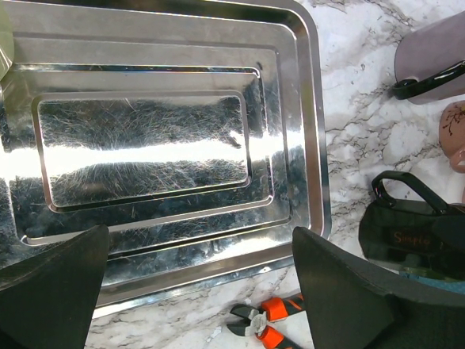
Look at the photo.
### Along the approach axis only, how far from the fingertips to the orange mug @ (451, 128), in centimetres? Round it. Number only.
24

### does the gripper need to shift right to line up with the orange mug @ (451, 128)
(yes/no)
yes

